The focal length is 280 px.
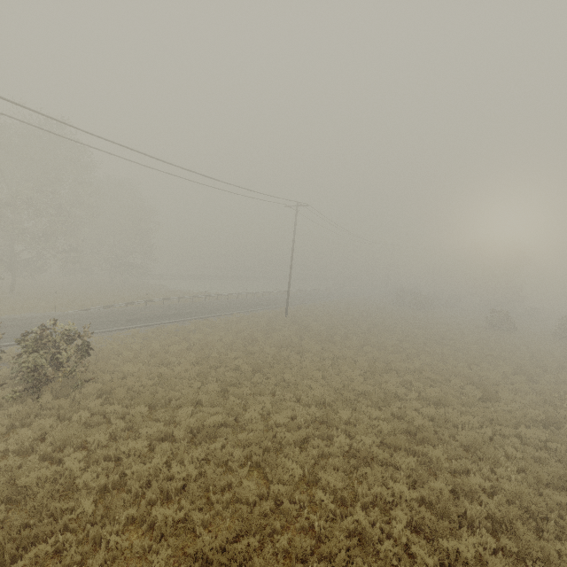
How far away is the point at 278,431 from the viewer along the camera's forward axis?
9.66 metres

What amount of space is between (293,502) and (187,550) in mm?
2563

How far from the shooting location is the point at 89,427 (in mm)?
9297

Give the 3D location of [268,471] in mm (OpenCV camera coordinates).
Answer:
(-408, 5253, 7910)

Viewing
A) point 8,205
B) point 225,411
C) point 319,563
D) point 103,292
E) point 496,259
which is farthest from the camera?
point 496,259

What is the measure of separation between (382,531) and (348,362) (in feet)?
33.4

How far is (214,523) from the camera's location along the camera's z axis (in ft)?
21.3

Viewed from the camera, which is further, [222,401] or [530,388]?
[530,388]

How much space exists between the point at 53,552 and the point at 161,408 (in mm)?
5496

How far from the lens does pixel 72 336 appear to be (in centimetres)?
1094

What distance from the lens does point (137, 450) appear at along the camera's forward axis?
8.06m

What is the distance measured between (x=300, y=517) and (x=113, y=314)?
76.6 ft

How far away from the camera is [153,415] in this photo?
33.0 feet

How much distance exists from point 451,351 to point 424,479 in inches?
660

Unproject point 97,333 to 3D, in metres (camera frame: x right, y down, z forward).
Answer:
(-12.56, 3.39, 19.19)

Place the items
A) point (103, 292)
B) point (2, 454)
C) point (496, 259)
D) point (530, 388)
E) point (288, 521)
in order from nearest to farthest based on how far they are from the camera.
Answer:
point (288, 521), point (2, 454), point (530, 388), point (103, 292), point (496, 259)

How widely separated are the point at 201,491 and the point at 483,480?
7.61 metres

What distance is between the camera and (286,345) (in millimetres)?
19828

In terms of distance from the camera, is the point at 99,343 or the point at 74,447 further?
the point at 99,343

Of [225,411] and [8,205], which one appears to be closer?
[225,411]
